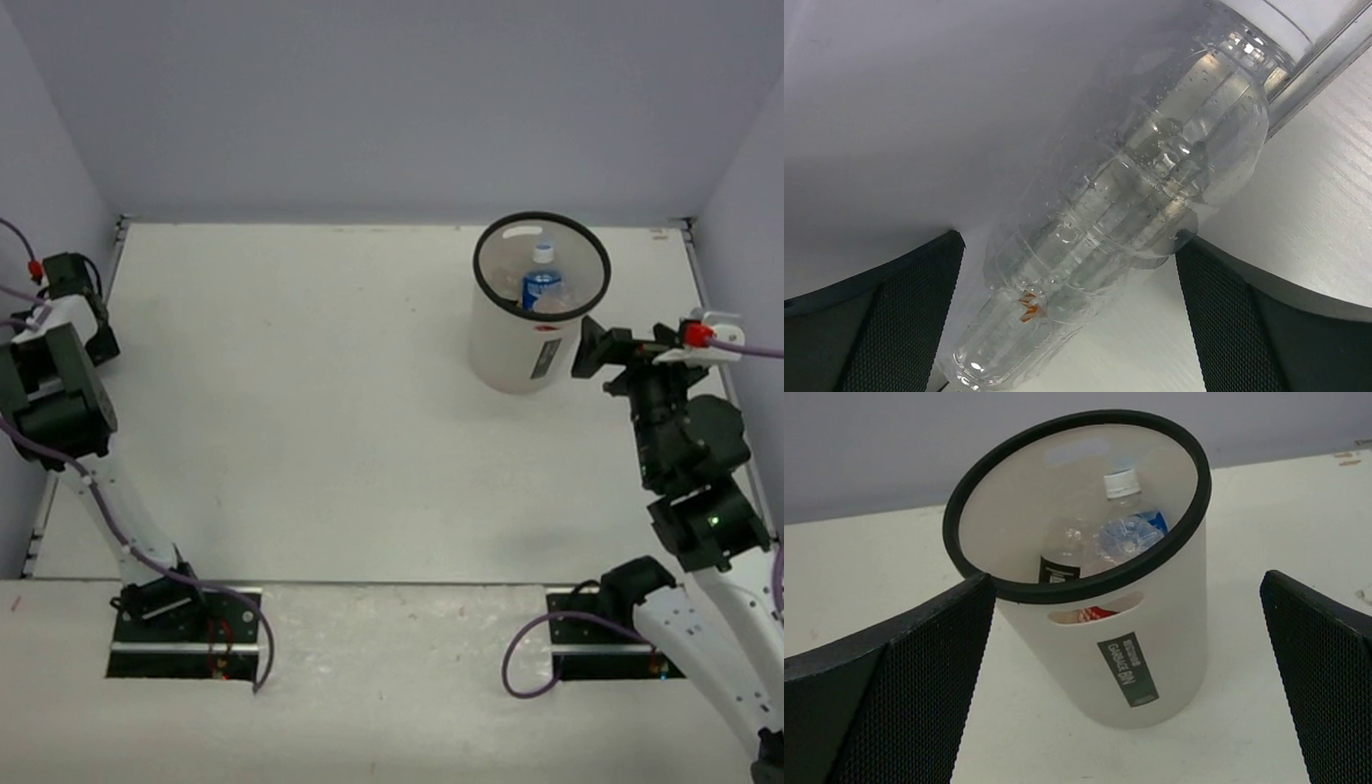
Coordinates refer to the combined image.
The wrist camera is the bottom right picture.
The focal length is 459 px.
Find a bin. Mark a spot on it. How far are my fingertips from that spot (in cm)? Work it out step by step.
Where the fingertips would meet: pixel (1126, 575), depth ≈ 14.9 cm
Bin: pixel (1046, 664), depth ≈ 37.1 cm
Forward = object depth - fingertip depth = 37.1 - 14.9 = 22.2 cm
Right of the fingertips ≈ -6.8 cm
Down from the fingertips ≈ 10.0 cm
Total distance = √(forward² + right² + down²) = √(22.2² + (-6.8)² + 10.0²) = 25.3 cm
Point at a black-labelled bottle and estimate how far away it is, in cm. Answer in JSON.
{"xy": [1058, 561], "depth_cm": 41.5}
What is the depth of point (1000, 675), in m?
0.511
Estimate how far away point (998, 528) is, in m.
0.383
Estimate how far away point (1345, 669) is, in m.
0.092
